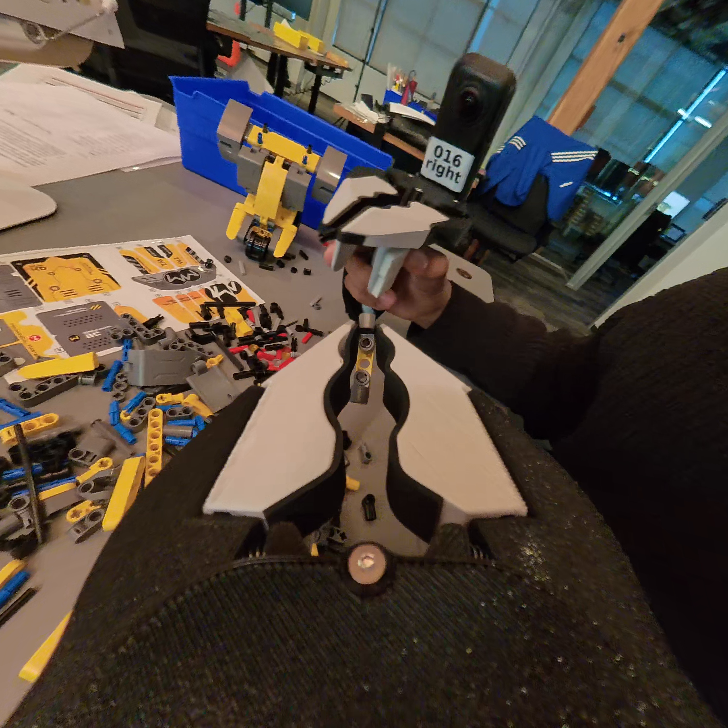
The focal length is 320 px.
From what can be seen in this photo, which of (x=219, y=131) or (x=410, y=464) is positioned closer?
(x=410, y=464)

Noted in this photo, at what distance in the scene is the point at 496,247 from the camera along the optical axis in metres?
2.05

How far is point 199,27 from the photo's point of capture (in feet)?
5.24

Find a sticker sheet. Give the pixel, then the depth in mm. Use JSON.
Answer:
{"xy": [90, 281], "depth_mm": 275}

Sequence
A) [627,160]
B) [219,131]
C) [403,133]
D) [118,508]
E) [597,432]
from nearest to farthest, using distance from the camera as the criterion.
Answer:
[118,508] < [597,432] < [219,131] < [403,133] < [627,160]

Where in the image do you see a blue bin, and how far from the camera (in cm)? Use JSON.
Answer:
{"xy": [203, 122], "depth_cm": 42.0}

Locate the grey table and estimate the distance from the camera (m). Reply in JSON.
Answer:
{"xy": [111, 210], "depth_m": 0.349}

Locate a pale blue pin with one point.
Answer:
(368,309)

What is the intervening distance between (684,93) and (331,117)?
4520 millimetres

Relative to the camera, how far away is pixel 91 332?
24.4 centimetres

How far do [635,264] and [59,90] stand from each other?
18.274 feet

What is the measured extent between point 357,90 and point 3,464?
20.117ft

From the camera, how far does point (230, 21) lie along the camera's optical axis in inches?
93.06

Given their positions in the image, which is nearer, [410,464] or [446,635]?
[446,635]

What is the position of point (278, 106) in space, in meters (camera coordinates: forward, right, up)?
(0.565, -0.148, 0.452)

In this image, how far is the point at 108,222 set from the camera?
0.33m

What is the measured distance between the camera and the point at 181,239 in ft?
1.18

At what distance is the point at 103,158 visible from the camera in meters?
0.41

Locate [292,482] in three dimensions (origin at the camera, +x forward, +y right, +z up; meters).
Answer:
(0.069, -0.015, -0.025)

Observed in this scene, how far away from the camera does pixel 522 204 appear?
2.06 m

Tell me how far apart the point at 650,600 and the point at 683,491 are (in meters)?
0.07
